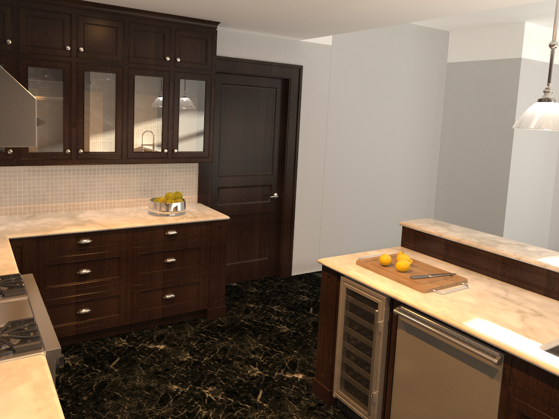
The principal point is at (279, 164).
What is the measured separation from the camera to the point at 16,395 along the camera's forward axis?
4.96 ft

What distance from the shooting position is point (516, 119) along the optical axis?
223 inches

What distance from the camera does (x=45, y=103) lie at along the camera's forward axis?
3.59 metres

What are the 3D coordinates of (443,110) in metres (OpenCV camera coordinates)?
(2.21, -0.72, 6.49)

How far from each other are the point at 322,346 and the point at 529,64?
438 cm

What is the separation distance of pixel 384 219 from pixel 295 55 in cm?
243

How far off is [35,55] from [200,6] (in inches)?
49.5

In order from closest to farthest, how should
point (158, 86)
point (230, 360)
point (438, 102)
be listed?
point (230, 360)
point (158, 86)
point (438, 102)

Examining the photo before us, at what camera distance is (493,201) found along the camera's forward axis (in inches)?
232

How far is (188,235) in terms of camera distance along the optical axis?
13.2ft

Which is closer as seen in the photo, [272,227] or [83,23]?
[83,23]

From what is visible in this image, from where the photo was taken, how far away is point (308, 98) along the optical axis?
527cm

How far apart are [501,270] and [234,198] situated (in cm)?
282

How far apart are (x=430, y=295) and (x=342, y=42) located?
11.6 feet

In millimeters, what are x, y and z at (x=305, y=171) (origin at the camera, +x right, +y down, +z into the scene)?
(289, 85, 5363)

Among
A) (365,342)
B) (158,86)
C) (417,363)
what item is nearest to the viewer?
(417,363)

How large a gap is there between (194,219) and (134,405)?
58.2 inches

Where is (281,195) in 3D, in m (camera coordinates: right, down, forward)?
(0.03, 0.35, 5.26)

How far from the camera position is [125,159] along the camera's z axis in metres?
3.96

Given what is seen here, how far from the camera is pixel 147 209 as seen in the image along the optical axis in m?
4.27

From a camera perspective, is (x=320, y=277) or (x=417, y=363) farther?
(x=320, y=277)

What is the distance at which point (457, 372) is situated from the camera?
2265 millimetres

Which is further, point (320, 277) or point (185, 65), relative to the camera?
point (320, 277)
